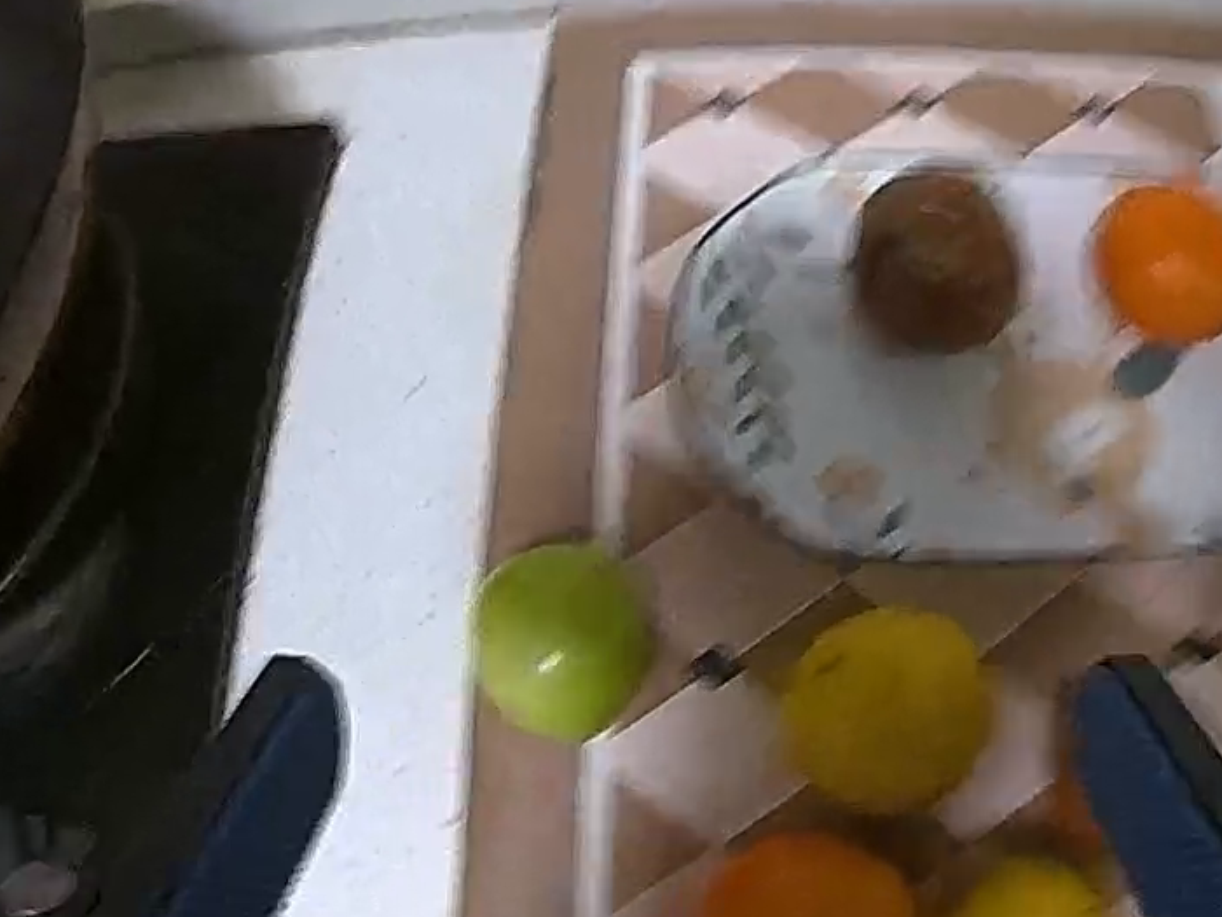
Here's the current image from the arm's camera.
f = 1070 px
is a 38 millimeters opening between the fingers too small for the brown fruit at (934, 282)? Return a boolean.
true
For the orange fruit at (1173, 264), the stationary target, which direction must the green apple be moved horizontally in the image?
right
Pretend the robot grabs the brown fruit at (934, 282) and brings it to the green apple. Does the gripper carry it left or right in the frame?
left
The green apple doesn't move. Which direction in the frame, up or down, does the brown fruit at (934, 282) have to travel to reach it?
down
